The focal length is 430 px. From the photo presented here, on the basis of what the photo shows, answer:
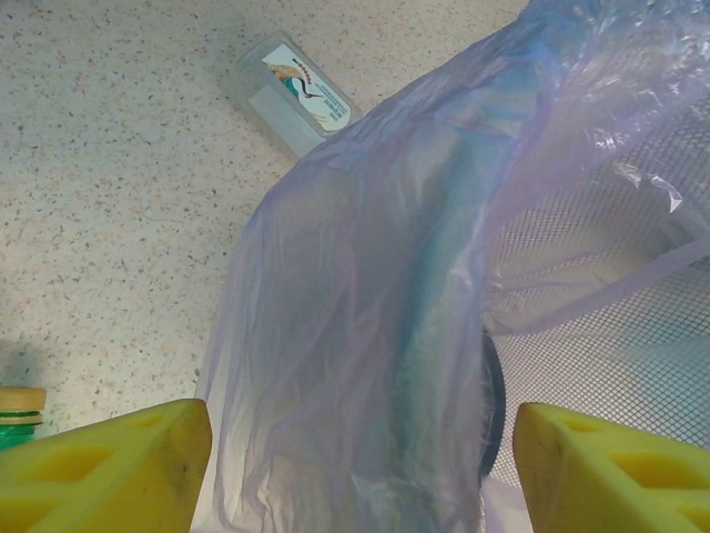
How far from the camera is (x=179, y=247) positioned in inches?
12.96

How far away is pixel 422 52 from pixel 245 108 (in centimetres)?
21.0

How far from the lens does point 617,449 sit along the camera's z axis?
0.069 m

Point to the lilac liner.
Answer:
[366,311]

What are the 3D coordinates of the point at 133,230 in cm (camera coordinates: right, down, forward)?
(-16.5, -2.6, 32.0)

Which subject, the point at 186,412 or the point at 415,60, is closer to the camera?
the point at 186,412

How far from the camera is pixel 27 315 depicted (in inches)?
11.19

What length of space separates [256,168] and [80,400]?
0.705 ft

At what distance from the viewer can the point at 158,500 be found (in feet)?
0.236

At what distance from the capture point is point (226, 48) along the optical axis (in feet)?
1.244

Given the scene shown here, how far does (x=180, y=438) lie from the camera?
8.0 cm

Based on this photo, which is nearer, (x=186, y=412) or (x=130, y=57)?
(x=186, y=412)

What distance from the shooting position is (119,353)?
0.299 metres

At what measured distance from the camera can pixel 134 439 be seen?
7.2cm

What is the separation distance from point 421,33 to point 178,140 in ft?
0.947

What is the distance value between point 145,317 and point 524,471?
0.950 ft

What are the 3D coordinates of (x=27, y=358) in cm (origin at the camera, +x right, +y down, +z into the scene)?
(-21.4, 6.0, 27.9)

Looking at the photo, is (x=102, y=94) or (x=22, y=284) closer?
(x=22, y=284)
